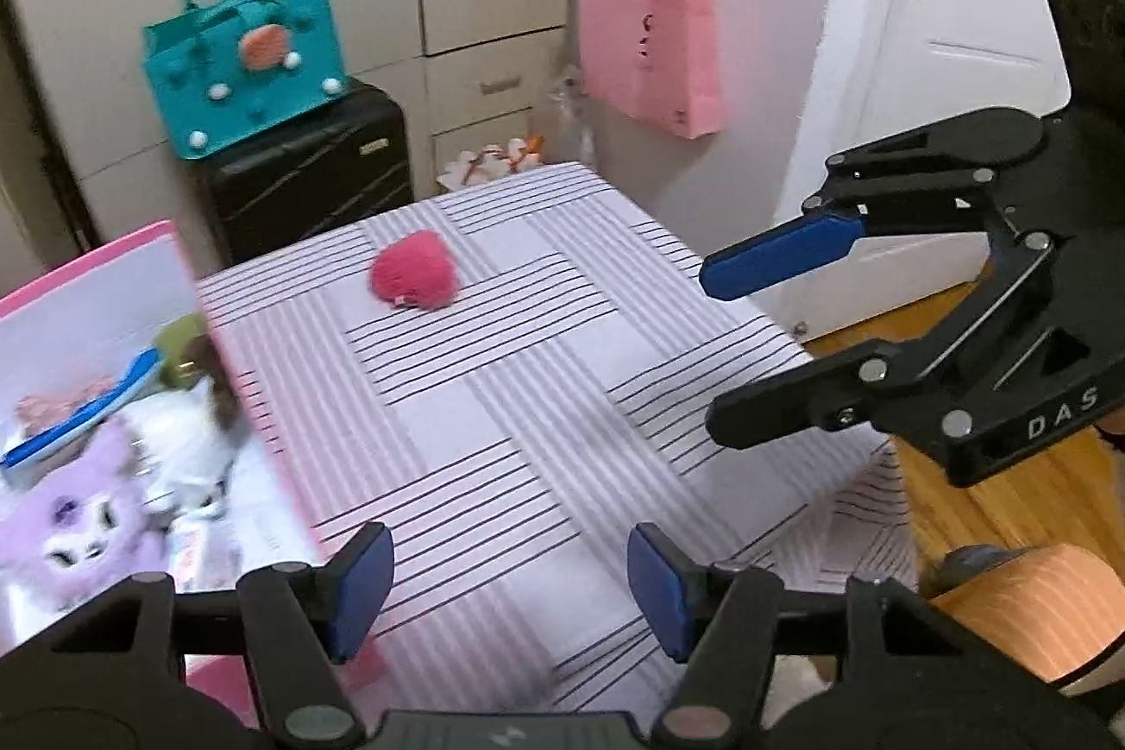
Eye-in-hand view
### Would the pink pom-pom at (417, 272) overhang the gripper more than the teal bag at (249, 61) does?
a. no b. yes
a.

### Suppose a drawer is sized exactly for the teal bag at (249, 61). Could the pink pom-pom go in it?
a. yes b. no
a.

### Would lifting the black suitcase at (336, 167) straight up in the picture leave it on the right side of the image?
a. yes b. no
b.

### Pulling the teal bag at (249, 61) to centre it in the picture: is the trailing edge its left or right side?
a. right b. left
b.

